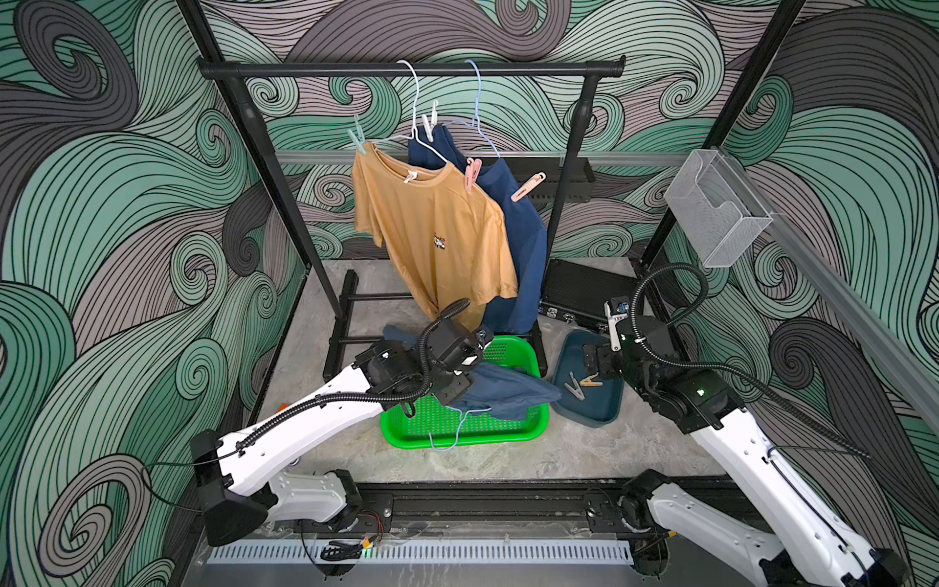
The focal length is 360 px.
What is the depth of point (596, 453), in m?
0.832
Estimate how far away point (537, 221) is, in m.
0.595
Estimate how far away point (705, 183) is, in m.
0.949
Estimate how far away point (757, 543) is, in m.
0.480
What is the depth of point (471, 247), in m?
0.714
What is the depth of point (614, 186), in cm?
105.5
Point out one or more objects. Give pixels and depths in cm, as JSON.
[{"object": "white grey clothespin", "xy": [575, 388], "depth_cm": 91.9}, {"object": "pink white clothespin", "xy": [529, 185], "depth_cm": 58.3}, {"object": "black clothes rack", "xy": [339, 340], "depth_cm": 98.8}, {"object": "black base rail", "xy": [433, 510], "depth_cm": 76.2}, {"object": "dark navy t-shirt", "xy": [496, 178], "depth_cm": 64.0}]
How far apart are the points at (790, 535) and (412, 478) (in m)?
0.639
